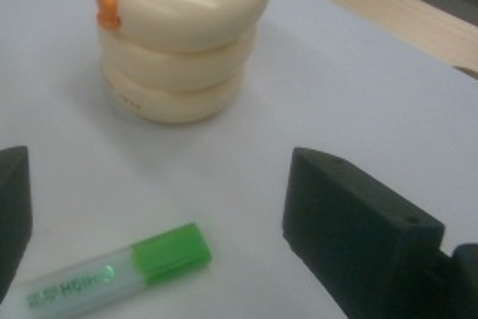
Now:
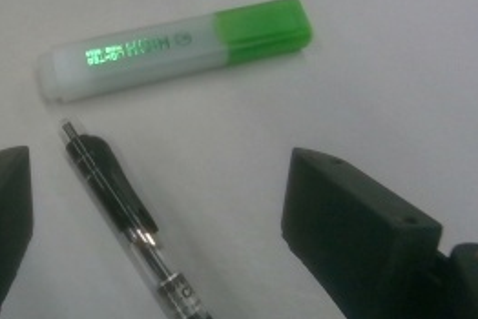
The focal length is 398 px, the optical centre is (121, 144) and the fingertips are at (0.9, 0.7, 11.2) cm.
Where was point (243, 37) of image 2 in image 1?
[157, 265]
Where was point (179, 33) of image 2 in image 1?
[105, 269]
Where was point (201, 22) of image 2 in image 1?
[122, 256]
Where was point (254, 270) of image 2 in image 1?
out of view
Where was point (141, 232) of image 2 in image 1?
out of view
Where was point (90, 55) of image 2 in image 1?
[31, 299]
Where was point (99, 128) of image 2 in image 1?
out of view
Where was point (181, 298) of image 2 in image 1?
out of view
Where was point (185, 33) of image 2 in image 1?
[109, 269]
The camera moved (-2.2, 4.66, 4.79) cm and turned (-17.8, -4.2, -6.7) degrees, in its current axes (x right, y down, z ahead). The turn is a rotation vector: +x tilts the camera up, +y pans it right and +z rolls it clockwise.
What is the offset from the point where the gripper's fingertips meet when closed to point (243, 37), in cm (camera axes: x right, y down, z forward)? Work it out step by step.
In image 1: (157, 265)
Lens distortion: small
Corrected for the turn = (157, 265) rotated by (17.8, 4.2, 6.7) degrees = (178, 143)
Shift in y = 143 - 37 = 106 px
Pixels from centre = 143 - 144 = -1 px
Depth = (focal length · move down - pixels from centre · move ahead) / shift = (398 · 4.66 - (-1) · 4.79) / 106 = (1854.68 - (-4.79)) / 106 = 1859.47 / 106 = 17.5 cm
Right of the camera = (x - centre x) · depth / focal length = (243 - 121) · 17.5 / 398 = 5.4 cm
Down from the camera = (y - centre y) · depth / focal length = (37 - 144) · 17.5 / 398 = -4.7 cm
From the fingertips = (right, down, depth) - fingertips = (5.4, -4.7, 17.5) - (0.9, 0.7, 11.2) = (4.5, -5.4, 6.3) cm
Would the fingertips close on that exact spot? no
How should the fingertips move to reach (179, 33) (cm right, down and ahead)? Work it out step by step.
In image 1: (105, 269)
Lens distortion: small
Corrected for the turn = (105, 269) rotated by (17.8, 4.2, 6.7) degrees = (128, 141)
Shift in y = 141 - 33 = 108 px
Pixels from centre = 141 - 144 = -3 px
Depth = (focal length · move down - pixels from centre · move ahead) / shift = (398 · 4.66 - (-3) · 4.79) / 108 = (1854.68 - (-14.37)) / 108 = 1869.05 / 108 = 17.3 cm
Right of the camera = (x - centre x) · depth / focal length = (179 - 121) · 17.3 / 398 = 2.5 cm
Down from the camera = (y - centre y) · depth / focal length = (33 - 144) · 17.3 / 398 = -4.8 cm
From the fingertips = (right, down, depth) - fingertips = (2.5, -4.8, 17.3) - (0.9, 0.7, 11.2) = (1.6, -5.5, 6.1) cm
Would the fingertips close on that exact spot? no
